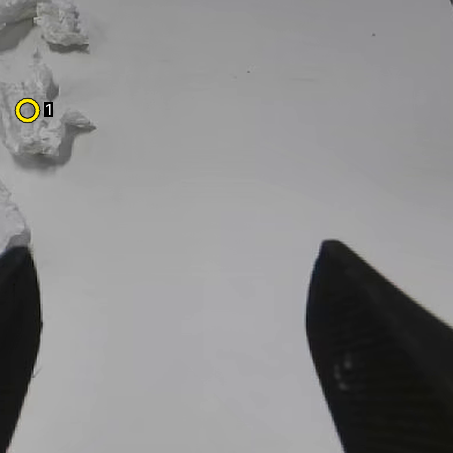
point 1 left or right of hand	left
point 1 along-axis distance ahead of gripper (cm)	29.0
